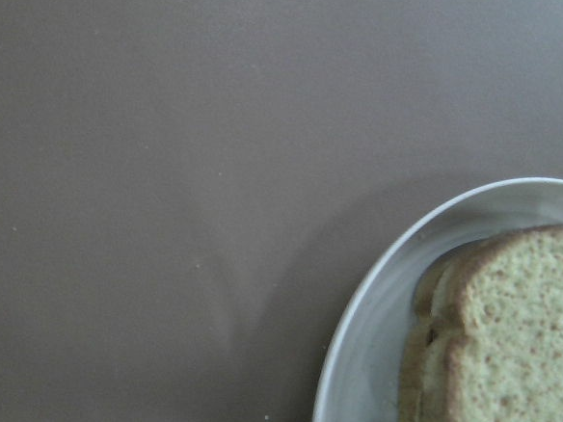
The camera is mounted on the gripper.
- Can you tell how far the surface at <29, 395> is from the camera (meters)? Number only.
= 0.148
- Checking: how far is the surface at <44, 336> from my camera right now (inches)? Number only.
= 5.9
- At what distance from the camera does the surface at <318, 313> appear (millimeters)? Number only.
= 174
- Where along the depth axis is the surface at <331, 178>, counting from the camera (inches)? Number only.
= 7.2
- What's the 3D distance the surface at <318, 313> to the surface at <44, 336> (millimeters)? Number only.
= 98
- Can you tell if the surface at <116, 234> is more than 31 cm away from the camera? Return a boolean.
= false
